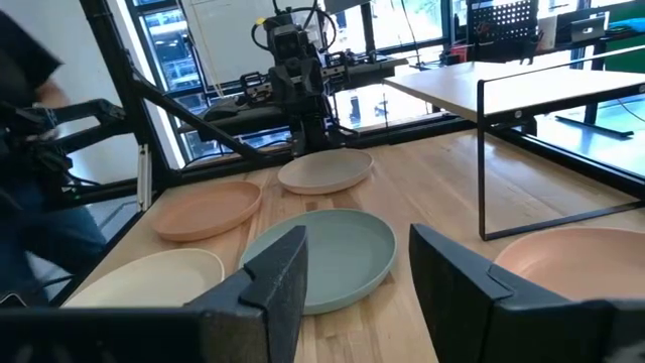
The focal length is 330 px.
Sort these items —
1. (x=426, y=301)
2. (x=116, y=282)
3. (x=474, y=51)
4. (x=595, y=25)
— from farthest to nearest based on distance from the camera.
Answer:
(x=595, y=25)
(x=474, y=51)
(x=116, y=282)
(x=426, y=301)

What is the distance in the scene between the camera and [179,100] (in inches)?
118.66

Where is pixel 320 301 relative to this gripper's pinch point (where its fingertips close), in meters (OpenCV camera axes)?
(-0.018, 0.103, 0.221)

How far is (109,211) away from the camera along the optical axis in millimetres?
708

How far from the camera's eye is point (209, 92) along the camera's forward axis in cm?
275.7

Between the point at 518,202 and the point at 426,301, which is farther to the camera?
the point at 518,202

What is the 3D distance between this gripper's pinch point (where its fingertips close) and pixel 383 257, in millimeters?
273

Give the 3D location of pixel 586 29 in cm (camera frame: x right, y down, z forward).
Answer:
(175.1, -103.0, 219.3)

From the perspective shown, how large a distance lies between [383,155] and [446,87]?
0.234 metres

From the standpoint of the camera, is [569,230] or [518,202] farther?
[518,202]

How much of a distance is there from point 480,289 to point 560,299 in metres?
0.014

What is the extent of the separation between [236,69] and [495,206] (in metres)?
2.623

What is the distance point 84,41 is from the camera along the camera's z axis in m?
2.362

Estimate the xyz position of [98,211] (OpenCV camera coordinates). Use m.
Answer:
(-0.515, 0.067, 0.726)

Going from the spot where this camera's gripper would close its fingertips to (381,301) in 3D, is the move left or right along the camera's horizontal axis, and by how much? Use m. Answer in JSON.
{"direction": "right", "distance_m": 0.042}

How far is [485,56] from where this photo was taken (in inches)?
81.14

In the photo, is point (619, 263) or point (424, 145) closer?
point (619, 263)

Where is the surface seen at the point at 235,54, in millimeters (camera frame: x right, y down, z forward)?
(-750, -1025, 2636)

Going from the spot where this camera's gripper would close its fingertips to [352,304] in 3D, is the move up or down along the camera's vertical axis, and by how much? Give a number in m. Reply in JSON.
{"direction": "down", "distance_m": 0.102}

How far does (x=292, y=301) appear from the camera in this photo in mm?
78

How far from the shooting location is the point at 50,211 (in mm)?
727

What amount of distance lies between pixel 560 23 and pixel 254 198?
256.8cm

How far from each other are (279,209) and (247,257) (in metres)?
0.147

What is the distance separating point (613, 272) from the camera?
0.984 feet

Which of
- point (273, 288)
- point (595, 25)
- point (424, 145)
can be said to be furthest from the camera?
point (595, 25)

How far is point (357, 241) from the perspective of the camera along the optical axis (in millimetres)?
415

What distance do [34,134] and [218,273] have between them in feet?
1.990
